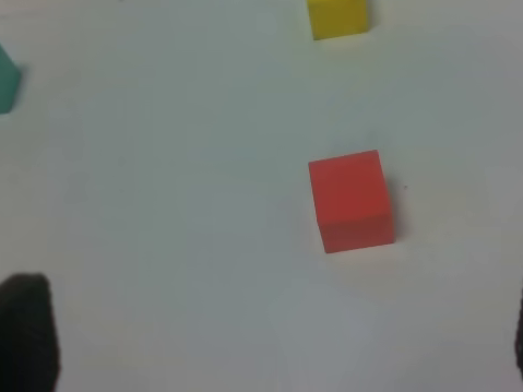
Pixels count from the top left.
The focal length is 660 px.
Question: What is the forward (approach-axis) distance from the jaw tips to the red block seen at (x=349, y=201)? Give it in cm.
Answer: 22.1

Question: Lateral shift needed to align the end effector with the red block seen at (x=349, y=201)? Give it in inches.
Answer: right by 2.1

